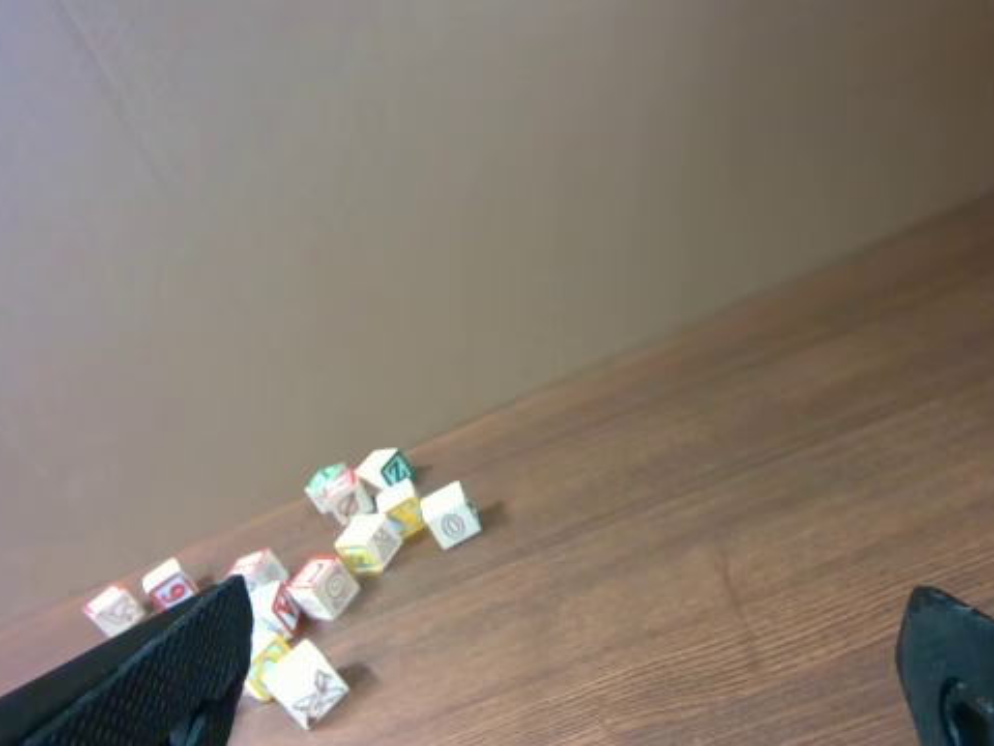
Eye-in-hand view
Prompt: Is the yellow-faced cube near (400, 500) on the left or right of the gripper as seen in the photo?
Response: left

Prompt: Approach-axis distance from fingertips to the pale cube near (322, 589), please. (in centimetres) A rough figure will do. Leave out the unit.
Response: 27

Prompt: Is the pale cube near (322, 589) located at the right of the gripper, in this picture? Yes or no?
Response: No.

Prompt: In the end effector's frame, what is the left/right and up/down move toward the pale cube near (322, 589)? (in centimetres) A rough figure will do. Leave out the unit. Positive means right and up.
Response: [-17, -25]

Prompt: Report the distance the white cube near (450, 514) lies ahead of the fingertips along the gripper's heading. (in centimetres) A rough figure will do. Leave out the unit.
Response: 31

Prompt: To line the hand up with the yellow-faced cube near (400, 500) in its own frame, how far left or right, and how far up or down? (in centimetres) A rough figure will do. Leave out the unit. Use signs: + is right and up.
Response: [-13, -22]

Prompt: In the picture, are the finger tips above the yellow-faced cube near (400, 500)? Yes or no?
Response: No.

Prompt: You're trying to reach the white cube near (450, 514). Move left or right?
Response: left

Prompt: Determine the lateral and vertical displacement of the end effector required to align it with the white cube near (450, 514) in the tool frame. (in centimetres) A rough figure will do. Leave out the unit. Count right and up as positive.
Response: [-9, -21]

